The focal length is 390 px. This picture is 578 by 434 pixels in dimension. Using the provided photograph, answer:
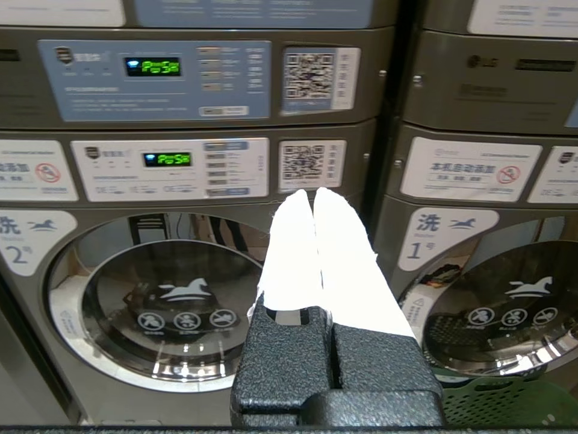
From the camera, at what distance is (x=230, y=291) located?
30.79 inches

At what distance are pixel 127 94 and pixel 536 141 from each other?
584mm

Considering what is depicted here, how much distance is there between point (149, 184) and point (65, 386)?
0.764 m

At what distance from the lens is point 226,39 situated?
48.3 centimetres

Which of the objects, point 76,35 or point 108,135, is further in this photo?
point 108,135

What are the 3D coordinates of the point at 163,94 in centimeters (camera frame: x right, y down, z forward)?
(-16.5, -16.1, 51.3)

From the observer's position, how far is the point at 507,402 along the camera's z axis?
41.66 inches

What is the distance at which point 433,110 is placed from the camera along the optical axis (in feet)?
1.848

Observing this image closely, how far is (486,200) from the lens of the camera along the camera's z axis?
25.56 inches

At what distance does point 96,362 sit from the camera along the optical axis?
33.38 inches

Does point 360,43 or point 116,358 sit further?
point 116,358

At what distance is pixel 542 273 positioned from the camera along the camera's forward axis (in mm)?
787

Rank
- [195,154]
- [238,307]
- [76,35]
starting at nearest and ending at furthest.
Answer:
[76,35]
[195,154]
[238,307]

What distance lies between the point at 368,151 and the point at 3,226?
0.608 m

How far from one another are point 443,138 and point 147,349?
0.737 metres

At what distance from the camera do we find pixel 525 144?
1.922 ft

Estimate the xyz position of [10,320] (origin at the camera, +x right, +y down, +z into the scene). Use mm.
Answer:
(-600, 224, 825)

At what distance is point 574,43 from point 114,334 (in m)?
0.926

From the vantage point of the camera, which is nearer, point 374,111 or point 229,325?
point 374,111

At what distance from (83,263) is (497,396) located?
1045 mm

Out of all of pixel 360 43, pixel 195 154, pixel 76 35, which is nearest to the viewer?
pixel 76 35

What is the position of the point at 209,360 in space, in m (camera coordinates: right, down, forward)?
(-0.182, 0.329, 0.897)

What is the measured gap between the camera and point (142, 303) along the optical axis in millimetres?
779
